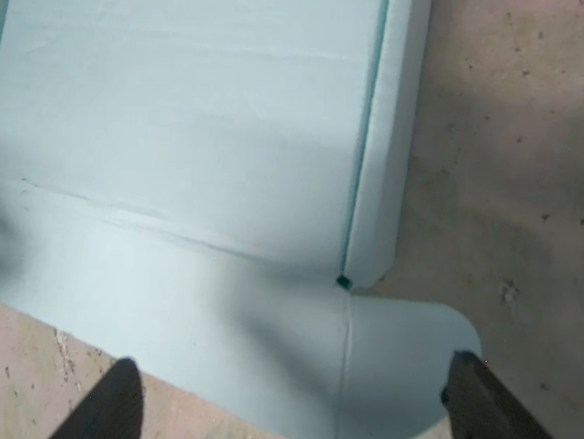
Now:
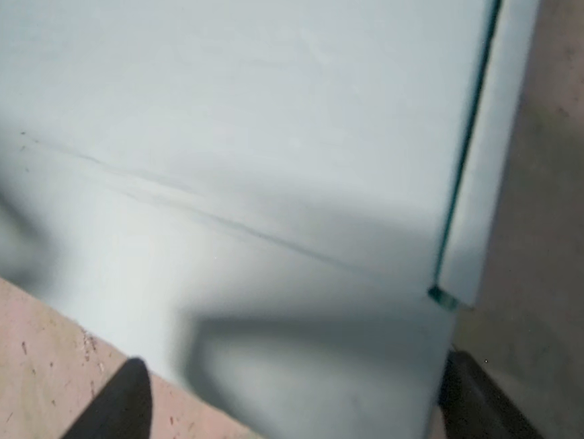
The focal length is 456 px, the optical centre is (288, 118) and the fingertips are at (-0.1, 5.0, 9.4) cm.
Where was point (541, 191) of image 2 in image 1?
[431, 232]
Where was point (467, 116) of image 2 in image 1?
[358, 152]
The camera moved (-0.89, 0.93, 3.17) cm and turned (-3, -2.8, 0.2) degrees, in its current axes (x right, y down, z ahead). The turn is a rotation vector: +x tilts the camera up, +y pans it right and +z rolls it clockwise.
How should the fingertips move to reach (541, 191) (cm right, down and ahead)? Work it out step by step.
In image 1: (431, 232)
Lens distortion: small
Corrected for the turn = (431, 232) rotated by (3, 2.8, -0.2) degrees = (454, 208)
Shift in x = 454 - 541 = -87 px
Pixels from centre = 454 - 288 = 166 px
Depth = (focal length * move right - pixels from centre * move ahead) / shift = (456 * (-0.89) - 166 * 3.17) / (-87) = (-405.84 - 526.22) / (-87) = -932.06 / (-87) = 10.7 cm
Right of the camera = (x - centre x) * depth / focal length = (541 - 288) * 10.7 / 456 = 5.9 cm
Down from the camera = (y - centre y) * depth / focal length = (191 - 118) * 10.7 / 456 = 1.7 cm
From the fingertips = (right, down, depth) - fingertips = (5.9, 1.7, 10.7) - (-0.1, 5.0, 9.4) = (6.0, -3.3, 1.3) cm
Between the fingers? no
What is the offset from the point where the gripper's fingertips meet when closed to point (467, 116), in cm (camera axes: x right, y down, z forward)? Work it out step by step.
In image 1: (358, 152)
Lens distortion: small
Corrected for the turn = (358, 152) rotated by (3, 2.8, -0.2) degrees = (381, 128)
Shift in x = 381 - 467 = -86 px
Pixels from centre = 381 - 288 = 93 px
Depth = (focal length * move right - pixels from centre * move ahead) / shift = (456 * (-0.89) - 93 * 3.17) / (-86) = (-405.84 - 294.81) / (-86) = -700.65 / (-86) = 8.1 cm
Right of the camera = (x - centre x) * depth / focal length = (467 - 288) * 8.1 / 456 = 3.2 cm
Down from the camera = (y - centre y) * depth / focal length = (116 - 118) * 8.1 / 456 = 0.0 cm
From the fingertips = (right, down, depth) - fingertips = (3.2, 0.0, 8.1) - (-0.1, 5.0, 9.4) = (3.3, -5.0, -1.3) cm
Between the fingers? no
